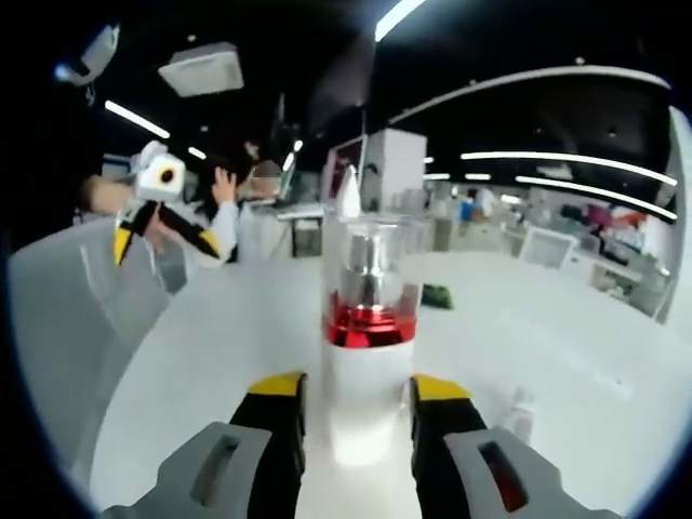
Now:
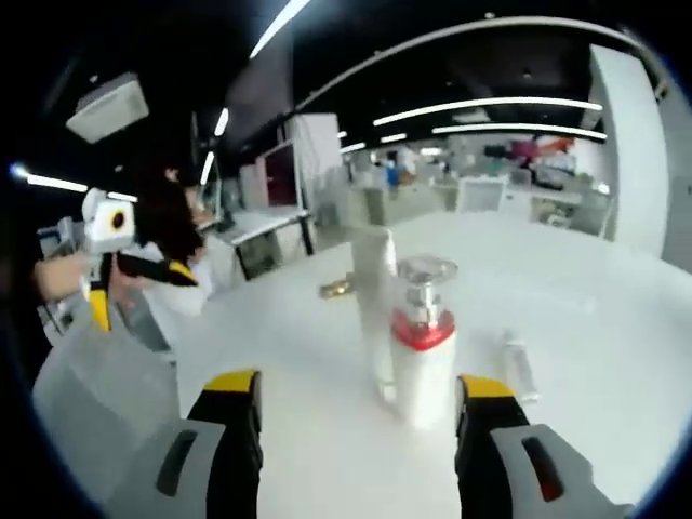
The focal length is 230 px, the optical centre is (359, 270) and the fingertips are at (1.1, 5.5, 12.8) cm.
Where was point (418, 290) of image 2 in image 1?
[364, 243]
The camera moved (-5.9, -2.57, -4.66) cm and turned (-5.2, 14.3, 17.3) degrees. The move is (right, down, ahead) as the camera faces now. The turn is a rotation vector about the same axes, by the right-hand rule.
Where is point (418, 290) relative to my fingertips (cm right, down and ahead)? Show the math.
In image 1: (364, 243)
Lens distortion: small
Corrected for the turn = (364, 243) rotated by (5.2, -14.3, -17.3) degrees = (294, 229)
Disparity in x = 294 - 418 = -124 px
Pixels from centre = 294 - 359 = -65 px
Depth = (focal length * move right - pixels from centre * move ahead) / disparity = (230 * (-5.9) - (-65) * (-4.66)) / (-124) = (-1357 - 302.9) / (-124) = -1659.9 / (-124) = 13.4 cm
Right of the camera: about 3.6 cm
Down from the camera: about 1.2 cm
From the fingertips = (right, down, depth) - fingertips = (3.6, 1.2, 13.4) - (1.1, 5.5, 12.8) = (2.5, -4.3, 0.6) cm
Between the fingers? no
